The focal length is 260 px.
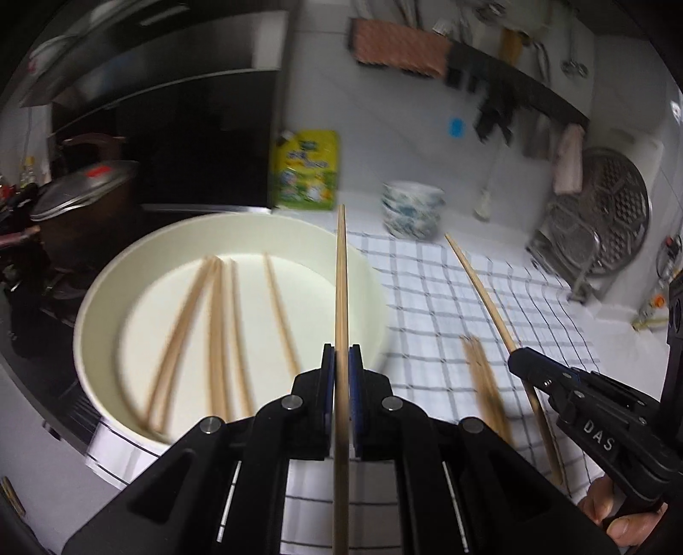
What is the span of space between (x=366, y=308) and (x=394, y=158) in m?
0.401

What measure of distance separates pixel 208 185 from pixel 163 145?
0.155 m

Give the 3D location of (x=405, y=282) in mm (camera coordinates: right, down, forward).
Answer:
(95, -5, 380)

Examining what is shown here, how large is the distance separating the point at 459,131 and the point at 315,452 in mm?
536

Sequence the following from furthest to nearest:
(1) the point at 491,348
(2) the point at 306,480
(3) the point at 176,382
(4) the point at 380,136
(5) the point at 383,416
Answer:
(4) the point at 380,136, (1) the point at 491,348, (3) the point at 176,382, (2) the point at 306,480, (5) the point at 383,416

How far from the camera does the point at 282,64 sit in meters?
0.346

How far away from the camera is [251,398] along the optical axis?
7.39 inches

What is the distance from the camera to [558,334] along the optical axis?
32.9 centimetres

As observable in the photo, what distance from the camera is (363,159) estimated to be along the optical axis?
513 millimetres

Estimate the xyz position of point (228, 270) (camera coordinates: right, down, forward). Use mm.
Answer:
(-142, -20, 307)

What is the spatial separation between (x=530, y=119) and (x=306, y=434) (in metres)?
0.668

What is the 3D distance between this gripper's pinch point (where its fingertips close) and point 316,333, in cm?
12.7

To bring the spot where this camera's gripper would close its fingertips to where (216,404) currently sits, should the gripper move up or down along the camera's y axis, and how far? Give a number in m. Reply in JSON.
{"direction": "down", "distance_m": 0.059}

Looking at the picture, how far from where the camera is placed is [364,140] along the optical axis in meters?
0.487

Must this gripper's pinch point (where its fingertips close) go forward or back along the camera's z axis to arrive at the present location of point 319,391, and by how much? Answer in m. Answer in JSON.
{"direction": "back", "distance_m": 0.046}

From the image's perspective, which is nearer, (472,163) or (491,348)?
(491,348)

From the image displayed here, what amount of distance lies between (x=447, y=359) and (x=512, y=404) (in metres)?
0.100

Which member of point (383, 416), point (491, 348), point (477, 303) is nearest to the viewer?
point (383, 416)

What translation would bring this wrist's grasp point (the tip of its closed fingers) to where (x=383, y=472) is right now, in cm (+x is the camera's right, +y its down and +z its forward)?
(3.5, 11.7, 4.1)

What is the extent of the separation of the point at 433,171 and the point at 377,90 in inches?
8.56

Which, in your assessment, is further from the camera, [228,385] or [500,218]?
[500,218]

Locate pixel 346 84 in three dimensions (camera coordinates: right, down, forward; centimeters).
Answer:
(1.1, -40.9, 41.4)

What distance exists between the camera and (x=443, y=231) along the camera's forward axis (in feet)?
1.859

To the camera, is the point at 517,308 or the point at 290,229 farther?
the point at 517,308

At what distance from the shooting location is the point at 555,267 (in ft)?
1.601

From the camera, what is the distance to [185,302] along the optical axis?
0.249 m

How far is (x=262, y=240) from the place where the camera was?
0.331m
